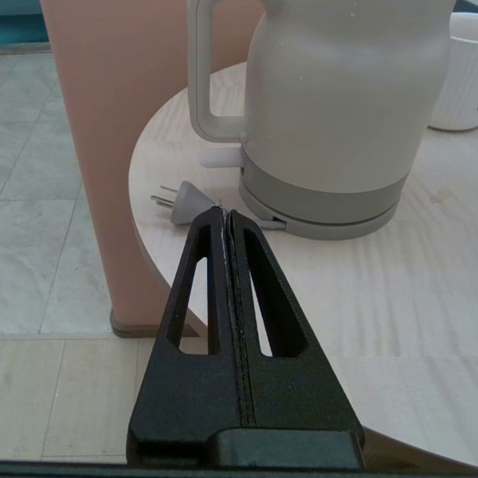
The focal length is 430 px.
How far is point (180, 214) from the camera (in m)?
0.331
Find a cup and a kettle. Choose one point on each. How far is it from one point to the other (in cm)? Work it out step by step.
Cup: at (475, 77), depth ≈ 41.1 cm
Kettle: at (348, 57), depth ≈ 24.9 cm
Difference across the image ≈ 19.3 cm
Depth difference = 41.1 − 24.9 = 16.2 cm
Distance = √(difference across the image² + depth difference²) = √(19.3² + 16.2²) = 25.2 cm
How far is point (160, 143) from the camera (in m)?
0.437
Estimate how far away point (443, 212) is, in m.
0.358
